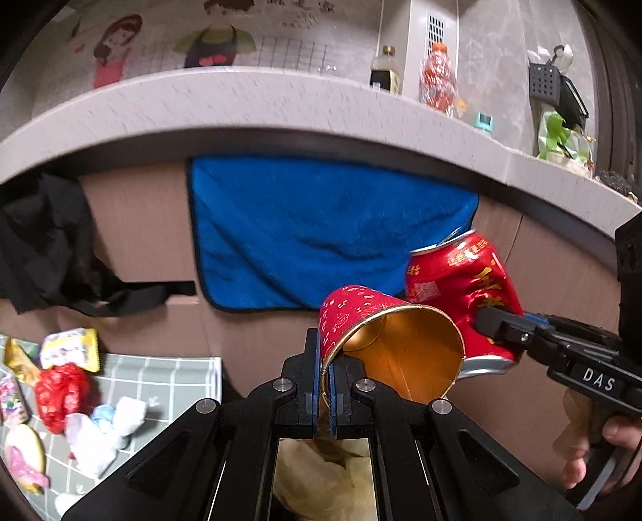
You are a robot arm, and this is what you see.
### how about the spot at [176, 157], is it farther than 0.12 m from the camera
True or false?
true

### How much more distant from the viewpoint is the spot at [360, 157] than the spot at [196, 130]? I need it in m. Use a full sentence.
The depth gap between the spot at [196, 130] and the farther spot at [360, 157] is 0.054 m.

### how far away is the spot at [250, 207] from the camera in this shot
I need it in m. Tell me briefly.
The depth of the spot at [250, 207] is 0.215 m.

### Hey, which is nearer the camera, the spot at [489, 117] or the spot at [275, 269]? Use a full sentence.
Comparing how far the spot at [489, 117] and the spot at [275, 269] are from the camera, the nearer is the spot at [275, 269].

### Tell me the distance from the camera to the spot at [343, 369]. I need it in m. Use a full sentence.
Seen from the camera, the spot at [343, 369] lies at a depth of 0.091 m.

### Determine the distance from the spot at [360, 157] to the spot at [250, 207]. I need it in m. Use a full sentence.
Taking depth into account, the spot at [360, 157] and the spot at [250, 207] are 0.118 m apart.

